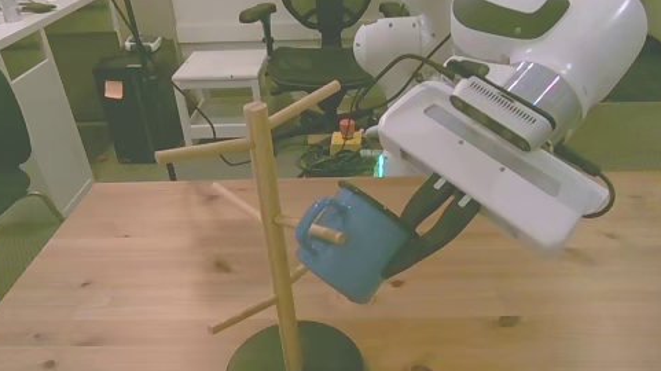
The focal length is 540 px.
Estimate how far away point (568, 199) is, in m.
0.44
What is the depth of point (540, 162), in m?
0.46
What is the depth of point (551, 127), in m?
0.46
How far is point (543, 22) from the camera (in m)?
0.49
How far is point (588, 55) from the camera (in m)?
0.47
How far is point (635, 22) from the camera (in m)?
0.48
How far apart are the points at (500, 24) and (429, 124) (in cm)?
11.4
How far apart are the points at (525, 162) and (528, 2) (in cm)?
15.2
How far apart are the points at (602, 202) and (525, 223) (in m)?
0.07
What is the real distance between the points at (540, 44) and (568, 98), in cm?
6.1
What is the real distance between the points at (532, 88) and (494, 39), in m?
0.08
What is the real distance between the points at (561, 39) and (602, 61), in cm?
4.0
